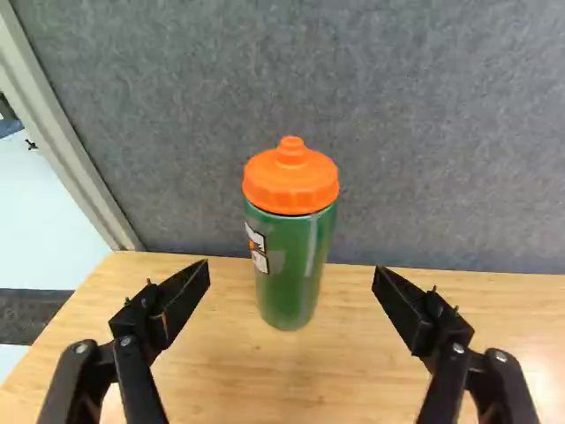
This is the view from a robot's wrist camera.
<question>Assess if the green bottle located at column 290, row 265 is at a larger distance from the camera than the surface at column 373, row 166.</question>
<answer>No</answer>
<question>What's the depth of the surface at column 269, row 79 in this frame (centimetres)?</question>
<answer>20.2 cm</answer>
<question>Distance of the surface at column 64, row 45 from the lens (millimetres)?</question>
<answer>187 mm</answer>
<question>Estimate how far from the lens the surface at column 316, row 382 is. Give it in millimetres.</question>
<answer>221 mm</answer>
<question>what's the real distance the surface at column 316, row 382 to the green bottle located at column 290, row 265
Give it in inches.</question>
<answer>5.8 in</answer>
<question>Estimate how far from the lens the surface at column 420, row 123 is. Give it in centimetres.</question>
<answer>22.0 cm</answer>
